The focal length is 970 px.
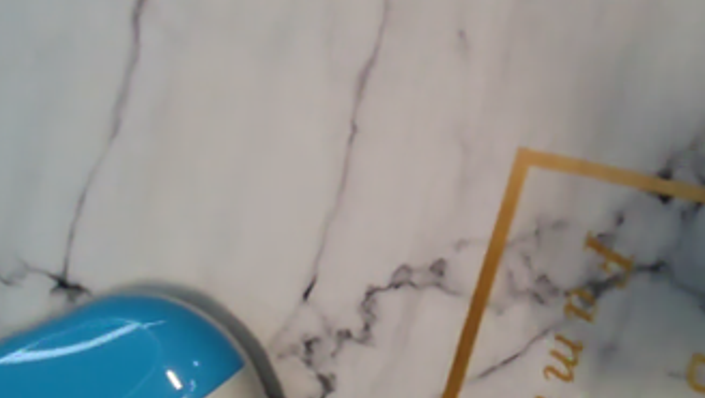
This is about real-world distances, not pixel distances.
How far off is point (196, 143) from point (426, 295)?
0.099 metres

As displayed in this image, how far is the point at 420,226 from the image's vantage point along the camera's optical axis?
338 mm

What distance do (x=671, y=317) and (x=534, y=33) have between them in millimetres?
105

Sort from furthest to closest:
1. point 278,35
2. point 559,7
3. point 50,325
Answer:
point 50,325
point 278,35
point 559,7

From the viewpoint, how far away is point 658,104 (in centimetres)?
30.8

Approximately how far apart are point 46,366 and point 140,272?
0.046 meters

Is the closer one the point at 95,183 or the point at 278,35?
the point at 278,35

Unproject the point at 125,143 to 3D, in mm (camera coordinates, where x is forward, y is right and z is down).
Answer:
(364, -82, -21)

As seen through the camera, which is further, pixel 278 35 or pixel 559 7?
pixel 278 35

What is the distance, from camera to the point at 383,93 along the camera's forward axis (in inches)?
13.15

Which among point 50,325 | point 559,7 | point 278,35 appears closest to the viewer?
point 559,7

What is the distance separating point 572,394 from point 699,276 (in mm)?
60

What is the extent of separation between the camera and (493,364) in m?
0.338

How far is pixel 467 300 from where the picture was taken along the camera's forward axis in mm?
337

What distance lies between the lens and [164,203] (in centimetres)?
36.4

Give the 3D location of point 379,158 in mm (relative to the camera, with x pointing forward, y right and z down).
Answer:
(338, 9, -14)

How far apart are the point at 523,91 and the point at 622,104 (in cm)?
3.3

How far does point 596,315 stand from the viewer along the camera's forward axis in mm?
325

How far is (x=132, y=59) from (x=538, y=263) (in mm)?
163

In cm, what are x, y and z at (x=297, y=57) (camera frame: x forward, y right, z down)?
(34.1, -1.9, -4.9)

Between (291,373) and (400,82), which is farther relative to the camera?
(291,373)

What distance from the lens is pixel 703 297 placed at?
12.35 inches

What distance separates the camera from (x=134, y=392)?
0.347m
